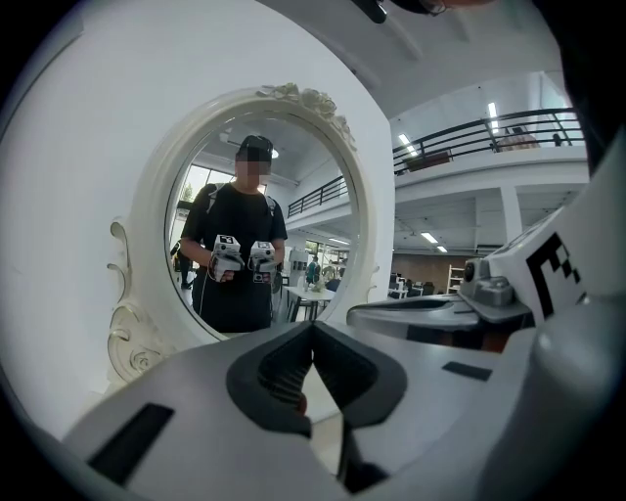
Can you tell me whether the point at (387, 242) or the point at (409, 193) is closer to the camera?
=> point at (387, 242)
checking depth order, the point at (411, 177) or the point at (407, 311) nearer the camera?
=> point at (407, 311)
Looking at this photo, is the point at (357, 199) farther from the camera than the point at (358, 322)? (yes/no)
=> Yes
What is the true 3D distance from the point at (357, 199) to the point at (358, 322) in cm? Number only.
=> 38.2
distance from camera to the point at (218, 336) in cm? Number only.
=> 22.8
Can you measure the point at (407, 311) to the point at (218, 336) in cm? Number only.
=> 30.6
